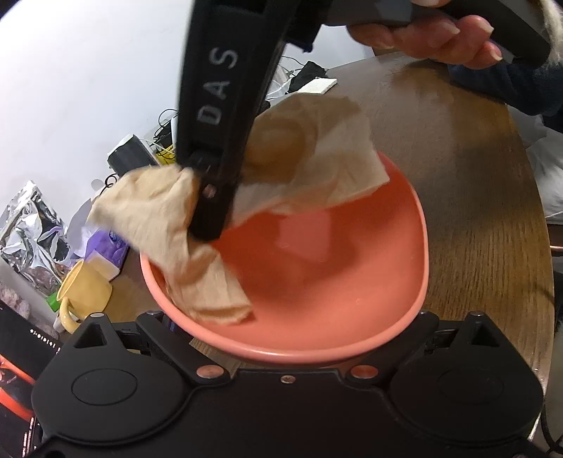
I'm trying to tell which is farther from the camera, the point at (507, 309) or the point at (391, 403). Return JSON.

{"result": "point at (507, 309)"}

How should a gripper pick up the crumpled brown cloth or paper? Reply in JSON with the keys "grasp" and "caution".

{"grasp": "pinch a raised fold gently and lift straight up", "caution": "avoid knocking or dragging the rim of the bowl"}

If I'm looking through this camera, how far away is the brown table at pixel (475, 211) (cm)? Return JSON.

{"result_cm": 16.2}

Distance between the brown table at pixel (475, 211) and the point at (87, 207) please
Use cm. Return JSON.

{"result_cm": 61.2}

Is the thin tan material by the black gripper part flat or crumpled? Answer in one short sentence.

It is crumpled and folded, not flat.

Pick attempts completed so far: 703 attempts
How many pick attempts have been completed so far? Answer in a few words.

703 attempts

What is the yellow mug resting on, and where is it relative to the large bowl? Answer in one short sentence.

The yellow mug is on the wooden table, to the left of the large bowl.

